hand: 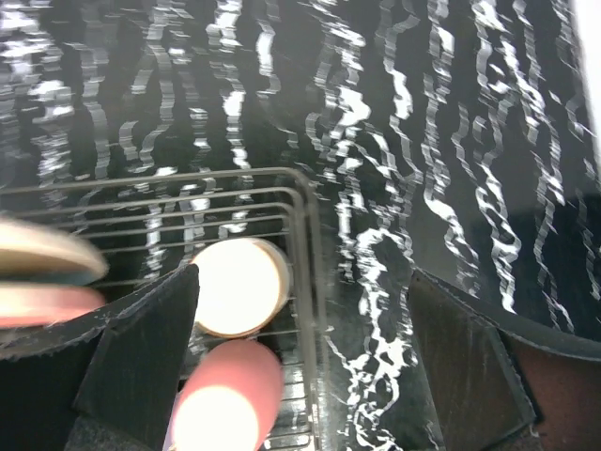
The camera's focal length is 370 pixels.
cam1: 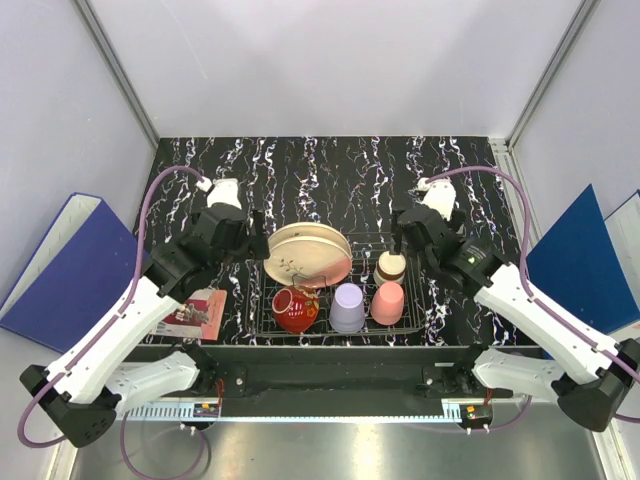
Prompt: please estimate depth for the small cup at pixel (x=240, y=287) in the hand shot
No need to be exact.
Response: 25 centimeters.

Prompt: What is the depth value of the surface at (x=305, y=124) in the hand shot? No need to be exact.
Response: 38 centimeters.

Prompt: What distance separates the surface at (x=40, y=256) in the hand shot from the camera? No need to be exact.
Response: 23 centimeters.

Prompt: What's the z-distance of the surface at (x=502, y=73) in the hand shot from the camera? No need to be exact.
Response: 40 centimeters.

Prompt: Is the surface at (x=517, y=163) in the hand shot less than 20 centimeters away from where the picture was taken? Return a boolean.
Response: False

